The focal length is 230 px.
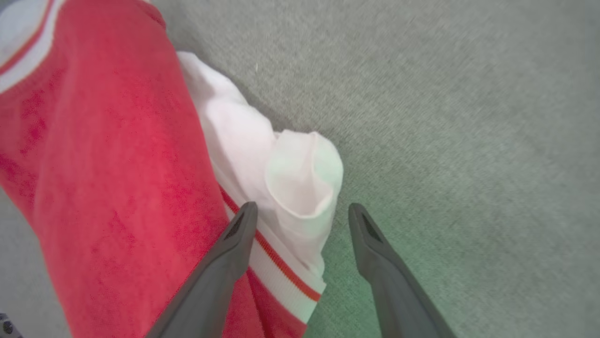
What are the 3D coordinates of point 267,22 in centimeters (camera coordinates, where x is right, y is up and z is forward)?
(-2.0, 10.1, 14.0)

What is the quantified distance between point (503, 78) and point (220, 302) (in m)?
0.17

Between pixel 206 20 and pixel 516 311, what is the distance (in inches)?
9.53

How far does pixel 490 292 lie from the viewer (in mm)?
113

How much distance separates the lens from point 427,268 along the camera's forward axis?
0.385 ft

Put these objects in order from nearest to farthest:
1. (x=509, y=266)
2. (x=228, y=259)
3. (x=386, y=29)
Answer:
1. (x=228, y=259)
2. (x=509, y=266)
3. (x=386, y=29)

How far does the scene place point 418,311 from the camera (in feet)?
0.20

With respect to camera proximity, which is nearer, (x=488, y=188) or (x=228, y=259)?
(x=228, y=259)

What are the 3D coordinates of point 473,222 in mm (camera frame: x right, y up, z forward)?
(89, -18, 116)

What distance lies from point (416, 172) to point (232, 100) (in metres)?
0.10

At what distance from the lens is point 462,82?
125 mm

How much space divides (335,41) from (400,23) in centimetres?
3.9

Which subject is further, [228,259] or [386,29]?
[386,29]

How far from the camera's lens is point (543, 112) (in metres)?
0.12

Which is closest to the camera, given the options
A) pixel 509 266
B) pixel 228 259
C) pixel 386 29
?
pixel 228 259

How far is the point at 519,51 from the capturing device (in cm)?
12.5

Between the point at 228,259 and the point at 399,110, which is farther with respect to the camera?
the point at 399,110

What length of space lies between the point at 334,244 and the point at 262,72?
108mm

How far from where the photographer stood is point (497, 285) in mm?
112

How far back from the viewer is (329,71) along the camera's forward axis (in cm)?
13.3

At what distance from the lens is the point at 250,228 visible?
0.09 metres

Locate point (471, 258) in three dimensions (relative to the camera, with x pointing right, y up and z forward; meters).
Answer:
(0.087, -0.036, 0.115)

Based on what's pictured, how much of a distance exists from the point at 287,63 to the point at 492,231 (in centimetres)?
14.4
